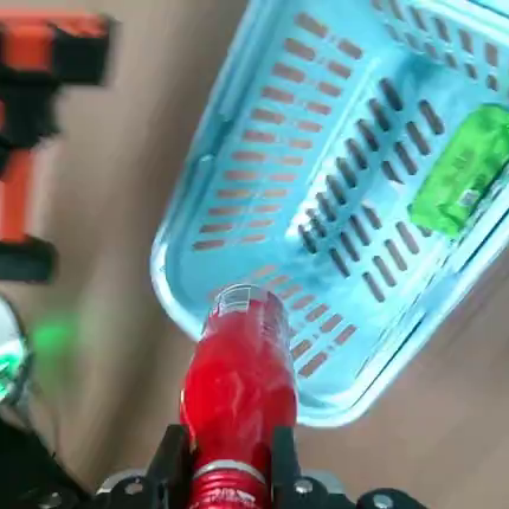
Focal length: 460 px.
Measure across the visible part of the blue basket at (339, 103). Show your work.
Physical span ≈ 23.3 cm
Edges: (227, 59), (488, 265)
Span in pixels = √((488 - 227)² + (265 - 59)²) = 333 px
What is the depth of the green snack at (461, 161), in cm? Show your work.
Physical span ≈ 4.8 cm
Edges: (445, 150), (491, 181)
Span in pixels = √((491 - 445)² + (181 - 150)²) = 55 px
Depth = focal length · physical span / span in pixels = 460 · 4.8 / 55 = 40.1 cm
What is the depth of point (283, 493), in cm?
10.6
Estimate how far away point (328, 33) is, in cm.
37.5
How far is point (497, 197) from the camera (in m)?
0.28
